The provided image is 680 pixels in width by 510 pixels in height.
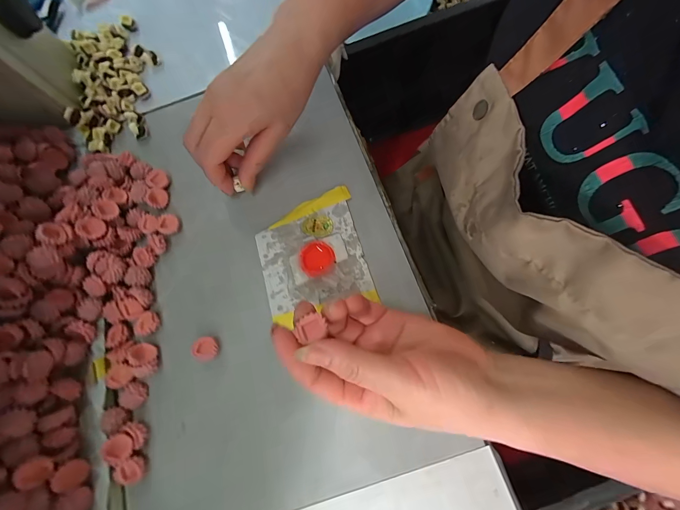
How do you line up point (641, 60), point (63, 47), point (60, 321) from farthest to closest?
point (63, 47), point (60, 321), point (641, 60)

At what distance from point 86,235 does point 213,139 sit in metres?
0.14

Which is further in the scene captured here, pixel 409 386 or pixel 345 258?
pixel 345 258

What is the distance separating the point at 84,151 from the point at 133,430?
0.28 metres

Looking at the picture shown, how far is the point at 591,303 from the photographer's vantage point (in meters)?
0.17

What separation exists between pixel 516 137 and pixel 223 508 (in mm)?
331

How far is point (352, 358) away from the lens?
165 millimetres

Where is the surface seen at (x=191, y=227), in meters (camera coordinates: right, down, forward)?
(-0.143, -0.026, 0.278)

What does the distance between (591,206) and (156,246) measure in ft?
1.08

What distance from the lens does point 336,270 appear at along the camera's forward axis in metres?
0.24

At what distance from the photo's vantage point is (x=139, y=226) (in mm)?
277

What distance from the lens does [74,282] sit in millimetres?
245

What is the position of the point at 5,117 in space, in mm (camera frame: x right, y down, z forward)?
(-320, -132, 278)

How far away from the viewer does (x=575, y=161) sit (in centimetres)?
17.7

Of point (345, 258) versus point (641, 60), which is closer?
point (641, 60)

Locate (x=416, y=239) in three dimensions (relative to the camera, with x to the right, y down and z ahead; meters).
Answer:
(0.091, -0.019, 0.349)

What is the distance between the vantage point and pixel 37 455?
0.20 m

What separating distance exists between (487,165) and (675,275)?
0.385 feet

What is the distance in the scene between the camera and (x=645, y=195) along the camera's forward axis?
15.5cm

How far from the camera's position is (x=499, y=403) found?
0.544 feet

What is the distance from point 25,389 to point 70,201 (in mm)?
154

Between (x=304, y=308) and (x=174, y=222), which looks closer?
(x=304, y=308)

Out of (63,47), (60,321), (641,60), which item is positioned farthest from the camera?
(63,47)
